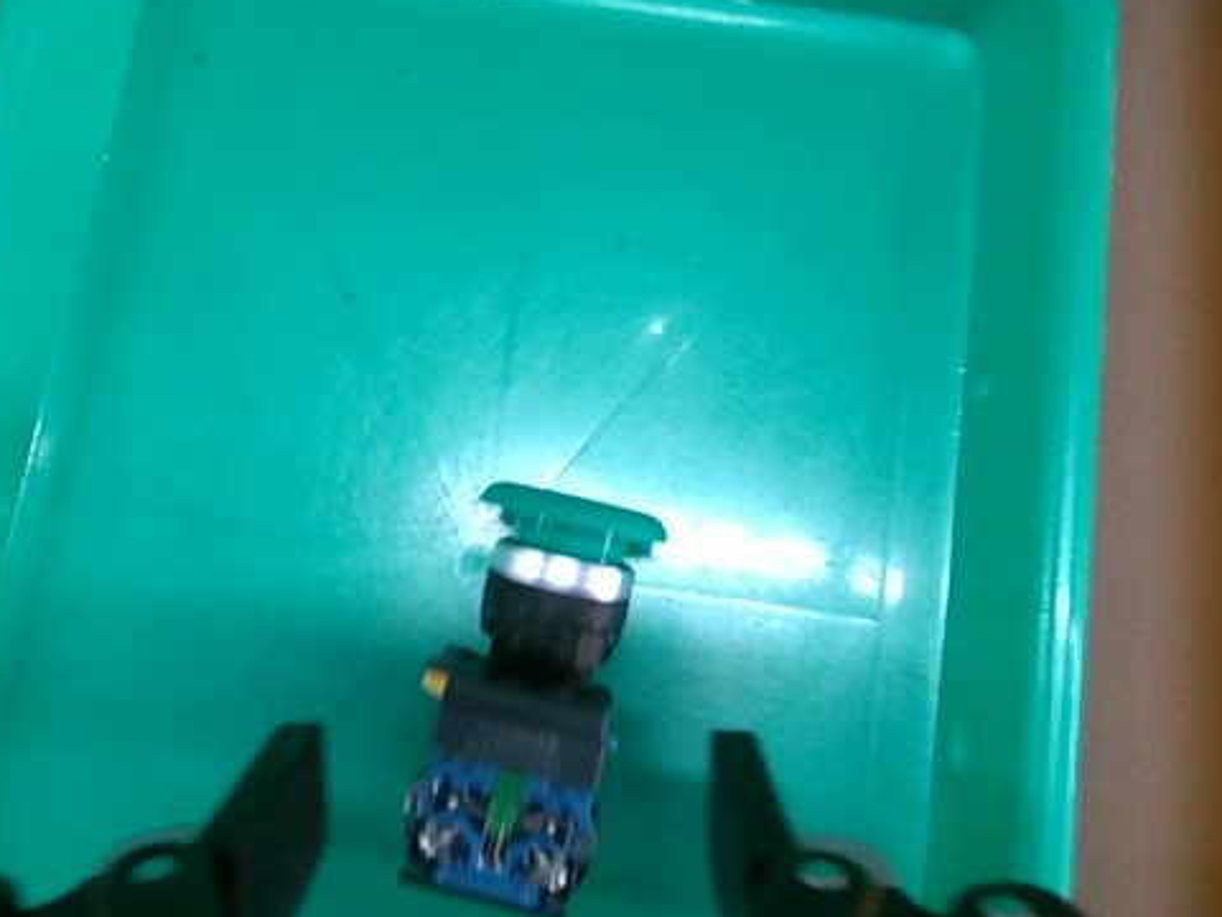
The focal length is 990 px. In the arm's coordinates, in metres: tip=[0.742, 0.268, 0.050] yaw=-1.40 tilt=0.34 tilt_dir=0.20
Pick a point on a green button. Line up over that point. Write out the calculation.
Green button: at (543, 620)
Spot straight below the gripper: (530, 762)
Error right in the image ~ 0.003 m
Error up in the image ~ 0.027 m
Image right, in the arm's axes = (cos(yaw), sin(yaw)) = (cos(-1.40), sin(-1.40)) = (0.170, -0.985)
Image up, in the arm's axes = (-sin(yaw), cos(yaw)) = (0.985, 0.170)
Move = error right * image right + error up * image up = 0.003 * (0.170, -0.985) + 0.027 * (0.985, 0.170) = (0.027, 0.002) m
Goal = tip + move = (0.742, 0.268) + (0.027, 0.002) = (0.769, 0.270) m
Length of the move = sqrt(0.027**2 + 0.002**2) = 0.027 m
Already lined up (within 0.02 m)? 0.027 >= 0.02, so no
